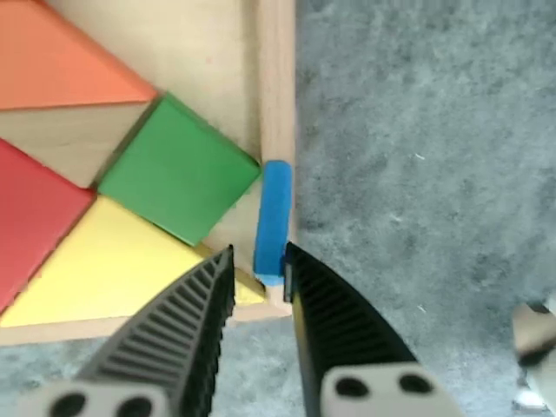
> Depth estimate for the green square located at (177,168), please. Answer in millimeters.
115 millimeters
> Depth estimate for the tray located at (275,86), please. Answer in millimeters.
106 millimeters
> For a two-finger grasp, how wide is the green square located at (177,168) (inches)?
1.4 inches
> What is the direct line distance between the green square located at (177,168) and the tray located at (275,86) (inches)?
1.4 inches
